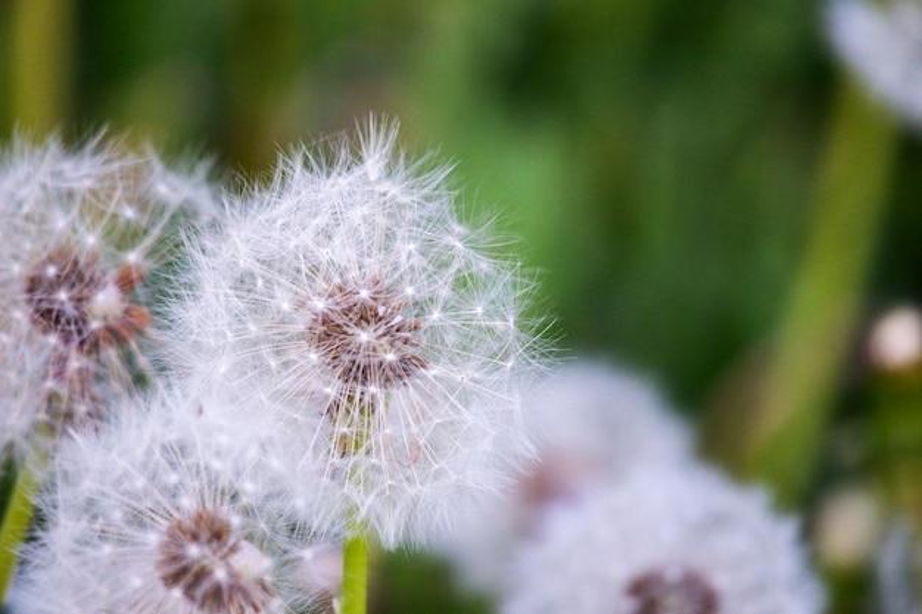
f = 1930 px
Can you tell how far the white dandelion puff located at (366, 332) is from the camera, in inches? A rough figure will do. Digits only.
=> 7
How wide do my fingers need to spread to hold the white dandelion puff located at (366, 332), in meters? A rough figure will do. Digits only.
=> 0.04
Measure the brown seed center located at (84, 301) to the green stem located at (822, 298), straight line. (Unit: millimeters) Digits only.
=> 145
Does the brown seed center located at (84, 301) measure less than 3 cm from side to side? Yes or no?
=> Yes.
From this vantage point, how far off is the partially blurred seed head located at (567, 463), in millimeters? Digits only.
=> 282
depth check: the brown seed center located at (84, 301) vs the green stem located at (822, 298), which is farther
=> green stem
